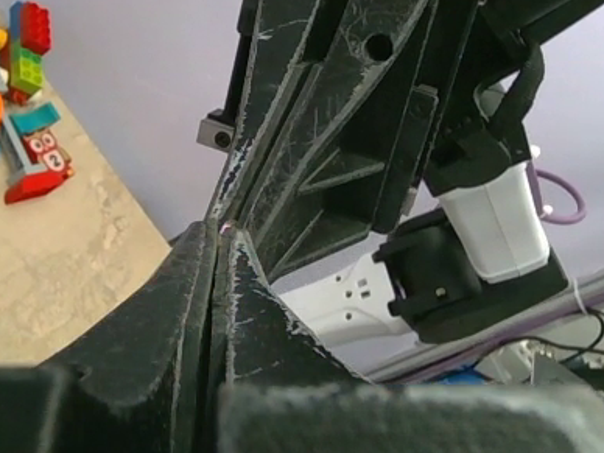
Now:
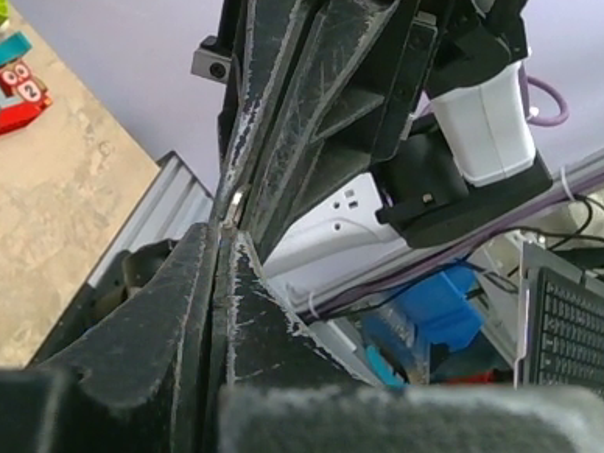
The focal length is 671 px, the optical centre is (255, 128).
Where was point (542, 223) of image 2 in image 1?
[554, 335]
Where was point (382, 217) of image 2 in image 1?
[394, 308]
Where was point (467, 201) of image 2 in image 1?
[481, 298]
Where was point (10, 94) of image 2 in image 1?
[35, 161]
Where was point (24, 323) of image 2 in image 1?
hidden
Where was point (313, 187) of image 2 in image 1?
moved
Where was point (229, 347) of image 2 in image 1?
on the gripper
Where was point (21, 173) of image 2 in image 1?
[37, 240]
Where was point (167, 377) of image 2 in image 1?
on the gripper
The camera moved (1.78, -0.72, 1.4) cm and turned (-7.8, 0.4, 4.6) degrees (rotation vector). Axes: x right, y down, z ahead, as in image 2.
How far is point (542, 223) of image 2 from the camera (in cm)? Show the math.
Match in image 1: (554, 335)
Lens distortion: small
With the camera's turn undone = (554, 335) rotated by (7.8, -0.4, -4.6) degrees = (551, 215)
Disparity in x = 551 - 542 = 9 px, too small to triangulate
Depth by eye ≈ 83.3 cm
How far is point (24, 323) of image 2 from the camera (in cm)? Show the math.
Match in image 1: hidden, so can't triangulate
Depth by eye ≈ 64.4 cm
